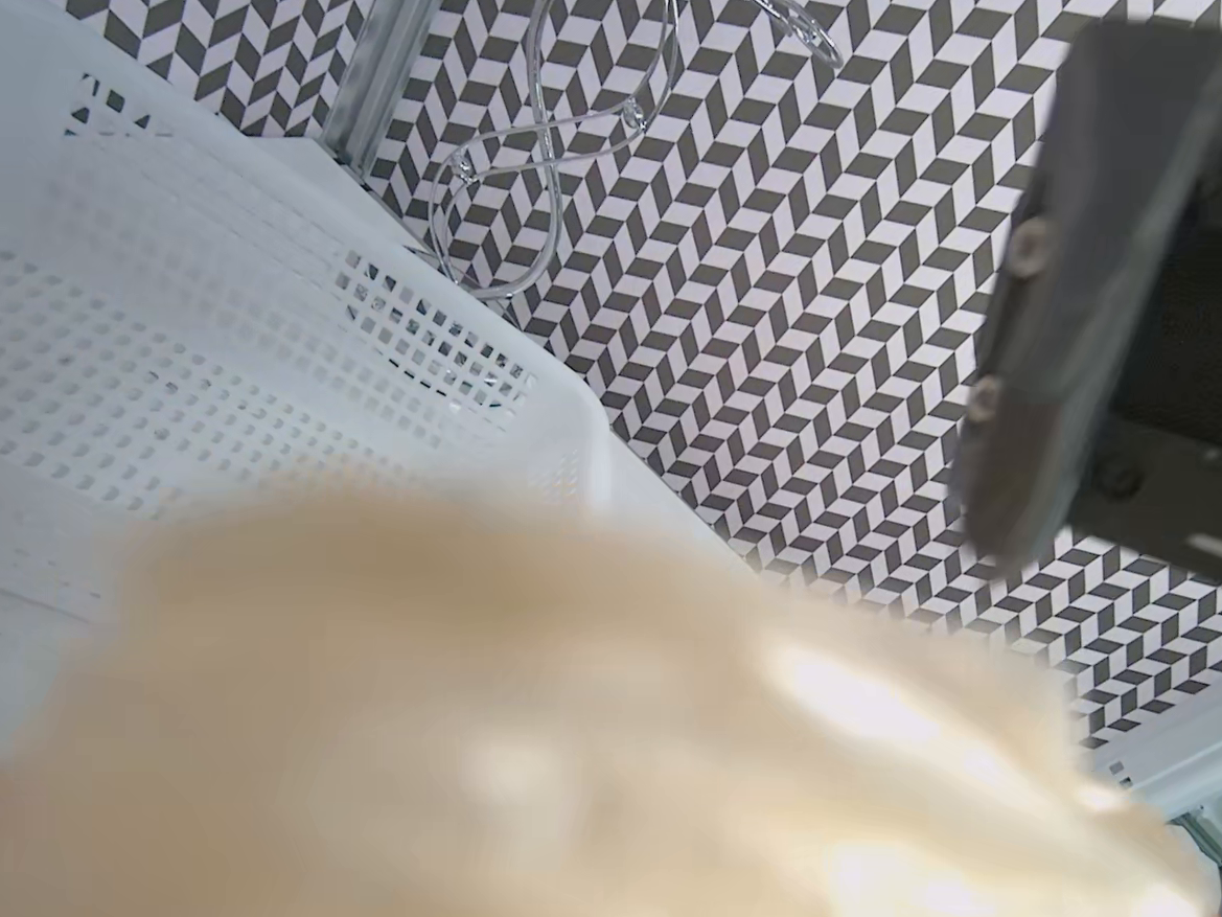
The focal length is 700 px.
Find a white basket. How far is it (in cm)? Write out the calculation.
Position in the image: (23, 322)
Opposite edges: (3, 589), (181, 95)
Span in pixels = √((181 - 3)² + (589 - 95)²) = 525 px
Physical span ≈ 25.3 cm
Distance from the camera = focal length × physical span / span in pixels = 700 × 25.3 / 525 = 33.7 cm
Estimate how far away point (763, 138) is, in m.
0.59
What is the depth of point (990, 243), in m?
0.59
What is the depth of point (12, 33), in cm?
33.0
